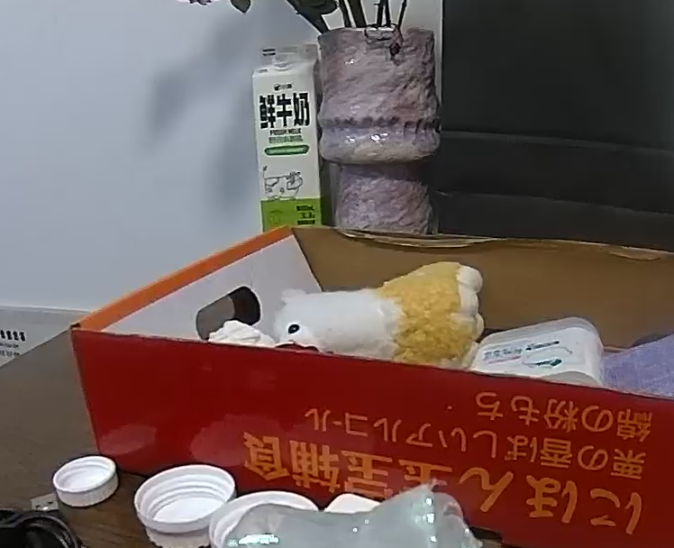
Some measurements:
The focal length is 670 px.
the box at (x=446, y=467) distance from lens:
0.228 meters
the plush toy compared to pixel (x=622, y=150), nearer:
The plush toy
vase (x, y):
(x=378, y=124)
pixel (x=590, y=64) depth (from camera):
0.598 meters
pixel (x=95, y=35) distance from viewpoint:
0.977 meters
